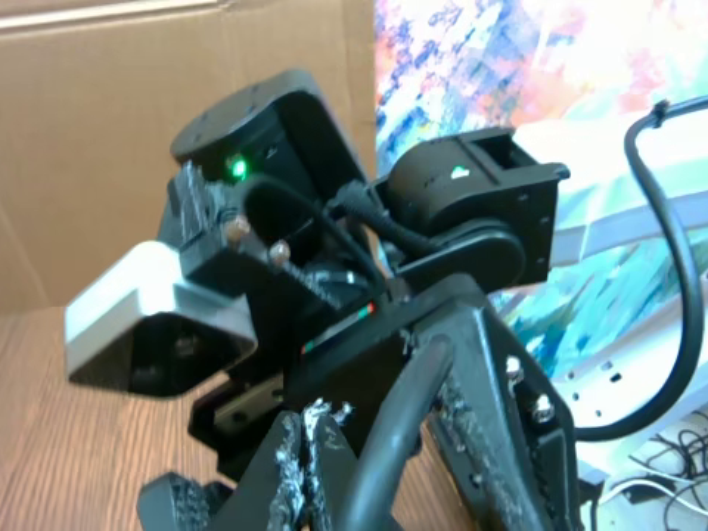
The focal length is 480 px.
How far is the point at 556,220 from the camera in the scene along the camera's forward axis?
8.99 inches

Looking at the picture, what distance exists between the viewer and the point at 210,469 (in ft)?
1.757

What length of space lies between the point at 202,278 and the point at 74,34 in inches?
25.93

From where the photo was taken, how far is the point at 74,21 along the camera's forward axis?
0.597 m

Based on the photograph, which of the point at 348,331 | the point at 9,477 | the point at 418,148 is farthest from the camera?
the point at 9,477

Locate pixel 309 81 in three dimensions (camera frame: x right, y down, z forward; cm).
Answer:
(-1.9, -7.6, 19.7)

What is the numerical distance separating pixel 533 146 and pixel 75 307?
0.205 metres

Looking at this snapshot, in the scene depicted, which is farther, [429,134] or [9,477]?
[429,134]

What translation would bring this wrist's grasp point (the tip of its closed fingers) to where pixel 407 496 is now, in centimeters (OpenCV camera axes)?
(6.5, 20.8, 41.2)

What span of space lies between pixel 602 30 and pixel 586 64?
0.183 feet

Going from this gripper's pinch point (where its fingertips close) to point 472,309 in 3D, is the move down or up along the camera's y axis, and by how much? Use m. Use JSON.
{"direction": "up", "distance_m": 0.022}

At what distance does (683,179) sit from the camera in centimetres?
24.0

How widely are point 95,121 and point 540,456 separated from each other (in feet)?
2.398

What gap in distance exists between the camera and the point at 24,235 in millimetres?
722

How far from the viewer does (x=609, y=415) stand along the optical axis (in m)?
0.327

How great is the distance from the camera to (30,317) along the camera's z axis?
77.8cm

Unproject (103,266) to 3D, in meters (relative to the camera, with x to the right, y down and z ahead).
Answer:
(-0.430, 0.001, 0.789)

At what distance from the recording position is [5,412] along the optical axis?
60.8 centimetres

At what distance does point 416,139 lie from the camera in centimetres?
85.8

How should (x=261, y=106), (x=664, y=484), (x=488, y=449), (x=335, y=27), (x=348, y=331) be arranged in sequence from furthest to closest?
(x=664, y=484) → (x=335, y=27) → (x=261, y=106) → (x=348, y=331) → (x=488, y=449)

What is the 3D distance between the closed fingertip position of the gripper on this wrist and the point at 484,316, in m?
0.062

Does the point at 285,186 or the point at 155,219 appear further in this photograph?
the point at 155,219

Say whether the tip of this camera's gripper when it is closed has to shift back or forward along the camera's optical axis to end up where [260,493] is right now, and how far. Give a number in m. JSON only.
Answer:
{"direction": "back", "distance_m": 0.031}

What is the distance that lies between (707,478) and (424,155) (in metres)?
1.704

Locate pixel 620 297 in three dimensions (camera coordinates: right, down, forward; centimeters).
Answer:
(66.7, 8.0, 126.3)

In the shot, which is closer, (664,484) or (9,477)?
(9,477)

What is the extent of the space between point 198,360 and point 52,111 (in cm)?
68.1
